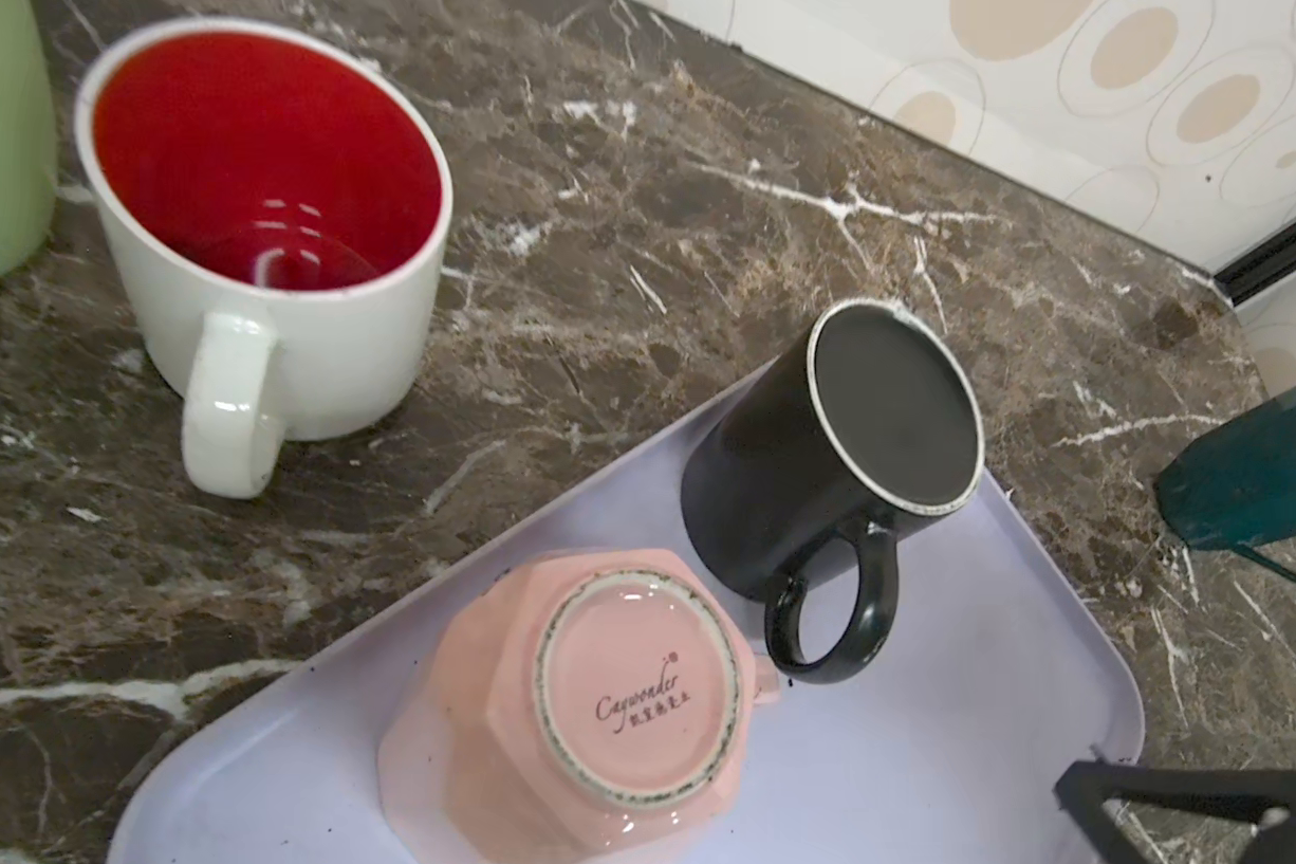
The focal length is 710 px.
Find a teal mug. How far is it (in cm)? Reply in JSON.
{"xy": [1293, 469], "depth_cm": 41.9}
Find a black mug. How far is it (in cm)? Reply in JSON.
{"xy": [841, 452], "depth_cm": 22.5}
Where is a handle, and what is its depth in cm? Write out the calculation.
Pixel: (841, 663)
Endpoints: (817, 682), (846, 521)
Apparent span = sqrt((846 - 817)^2 + (682 - 521)^2) = 164 px
Actual span: about 5.3 cm
Depth = focal length * actual span / apparent span = 710 * 5.3 / 164 = 22.9 cm
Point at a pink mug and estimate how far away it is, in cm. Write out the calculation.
Pixel: (567, 737)
Endpoints: (465, 609), (676, 857)
Apparent span = sqrt((676 - 465)^2 + (857 - 609)^2) = 326 px
Actual span: about 6.8 cm
Depth = focal length * actual span / apparent span = 710 * 6.8 / 326 = 14.8 cm
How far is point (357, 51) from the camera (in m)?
0.307
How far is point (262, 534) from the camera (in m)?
0.227
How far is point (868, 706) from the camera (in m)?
0.316
